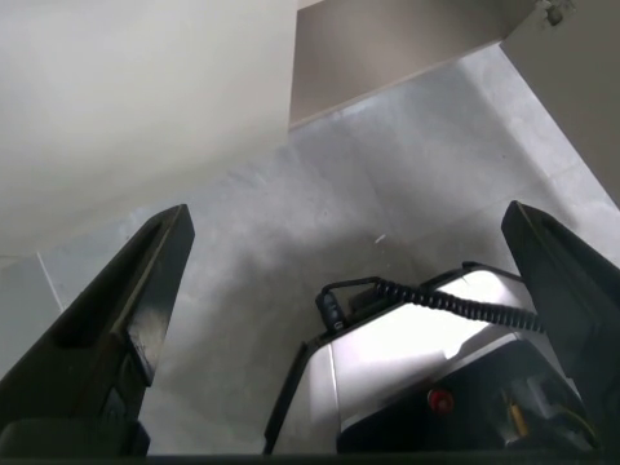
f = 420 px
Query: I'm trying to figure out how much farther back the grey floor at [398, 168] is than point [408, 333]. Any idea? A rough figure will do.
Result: Estimated 178 mm.
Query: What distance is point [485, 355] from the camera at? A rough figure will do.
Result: 487 mm from the camera.
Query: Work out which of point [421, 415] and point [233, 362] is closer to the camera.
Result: That would be point [421, 415].
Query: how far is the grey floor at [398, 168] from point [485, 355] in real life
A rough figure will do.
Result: Roughly 310 mm in a straight line.
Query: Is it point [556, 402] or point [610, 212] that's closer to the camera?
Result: Point [556, 402].
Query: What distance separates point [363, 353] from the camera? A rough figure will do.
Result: 482 mm, roughly.
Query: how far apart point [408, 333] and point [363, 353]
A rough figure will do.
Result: It's about 57 mm.
